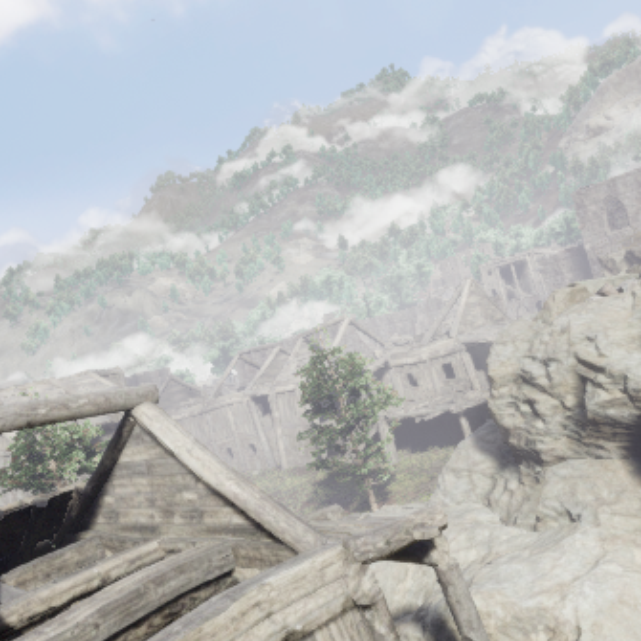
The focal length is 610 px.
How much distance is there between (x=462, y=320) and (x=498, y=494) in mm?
18078

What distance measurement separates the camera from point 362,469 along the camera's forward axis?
2411cm

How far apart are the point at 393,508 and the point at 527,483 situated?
563cm

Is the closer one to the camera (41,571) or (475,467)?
(41,571)

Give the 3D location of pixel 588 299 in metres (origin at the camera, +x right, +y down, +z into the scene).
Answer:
(7.78, -0.53, 17.79)

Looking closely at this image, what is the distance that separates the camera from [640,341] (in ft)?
47.8

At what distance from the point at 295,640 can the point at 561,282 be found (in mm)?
54404

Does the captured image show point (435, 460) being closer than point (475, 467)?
No

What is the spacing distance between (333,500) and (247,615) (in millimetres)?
24073

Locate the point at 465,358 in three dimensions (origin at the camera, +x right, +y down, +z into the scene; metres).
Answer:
(7.81, 2.20, 32.77)

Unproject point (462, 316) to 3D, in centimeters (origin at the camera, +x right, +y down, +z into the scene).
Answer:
(799, -6, 3452)

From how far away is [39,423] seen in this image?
1029 centimetres

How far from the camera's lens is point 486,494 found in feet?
59.9

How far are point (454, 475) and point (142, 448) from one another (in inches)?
457

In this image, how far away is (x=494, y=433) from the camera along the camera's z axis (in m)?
20.1

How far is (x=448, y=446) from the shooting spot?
33.2 m

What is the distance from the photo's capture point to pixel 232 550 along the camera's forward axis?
954cm

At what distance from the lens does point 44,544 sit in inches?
547

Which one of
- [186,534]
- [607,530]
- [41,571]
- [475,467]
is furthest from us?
[475,467]

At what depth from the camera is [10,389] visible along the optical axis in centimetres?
3304

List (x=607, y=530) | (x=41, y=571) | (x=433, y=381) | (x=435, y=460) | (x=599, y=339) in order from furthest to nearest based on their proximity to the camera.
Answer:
(x=433, y=381)
(x=435, y=460)
(x=599, y=339)
(x=607, y=530)
(x=41, y=571)

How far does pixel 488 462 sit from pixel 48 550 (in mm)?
12714

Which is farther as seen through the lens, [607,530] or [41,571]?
[607,530]
